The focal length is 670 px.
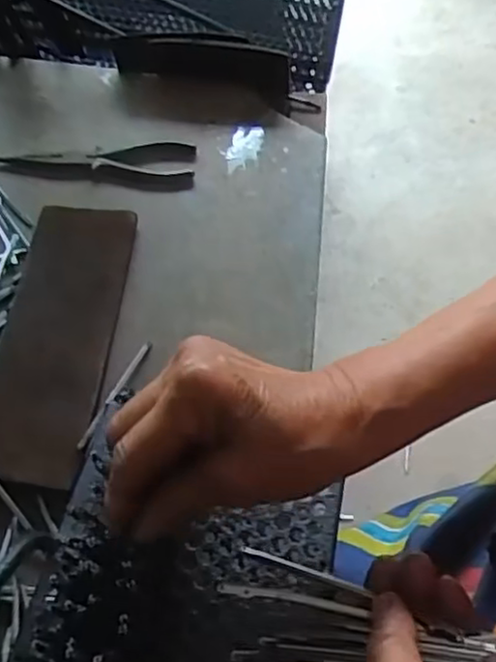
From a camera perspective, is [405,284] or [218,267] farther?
[405,284]

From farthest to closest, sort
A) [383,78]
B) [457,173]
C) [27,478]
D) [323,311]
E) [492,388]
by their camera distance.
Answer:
1. [383,78]
2. [457,173]
3. [323,311]
4. [27,478]
5. [492,388]

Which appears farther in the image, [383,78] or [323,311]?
[383,78]

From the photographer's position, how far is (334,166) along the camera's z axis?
4.475 feet

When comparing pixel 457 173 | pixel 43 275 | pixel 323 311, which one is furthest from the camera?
pixel 457 173

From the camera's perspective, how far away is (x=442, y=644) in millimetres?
300

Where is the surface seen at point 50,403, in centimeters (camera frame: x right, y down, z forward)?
(-14.2, 5.2, 49.2)

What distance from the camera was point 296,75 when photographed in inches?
30.10

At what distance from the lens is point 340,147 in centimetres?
141.3

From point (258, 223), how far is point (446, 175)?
2.920 feet

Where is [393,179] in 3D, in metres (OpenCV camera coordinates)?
(0.300, -0.312, 1.367)

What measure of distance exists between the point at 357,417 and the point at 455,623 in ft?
0.34

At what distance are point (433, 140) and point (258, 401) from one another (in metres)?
1.29

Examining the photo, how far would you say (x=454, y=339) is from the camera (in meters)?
0.30

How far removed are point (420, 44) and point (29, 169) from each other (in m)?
1.28

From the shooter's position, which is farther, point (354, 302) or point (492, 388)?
point (354, 302)

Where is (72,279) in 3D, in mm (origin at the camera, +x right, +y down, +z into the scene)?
(-142, -42, 548)

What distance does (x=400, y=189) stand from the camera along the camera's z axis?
4.415 feet

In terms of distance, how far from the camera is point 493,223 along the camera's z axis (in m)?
1.26

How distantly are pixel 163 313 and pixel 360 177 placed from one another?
924 millimetres

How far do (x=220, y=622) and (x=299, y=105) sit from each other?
0.52m

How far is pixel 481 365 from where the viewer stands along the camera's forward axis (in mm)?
302

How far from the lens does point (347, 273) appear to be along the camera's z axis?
1.21m
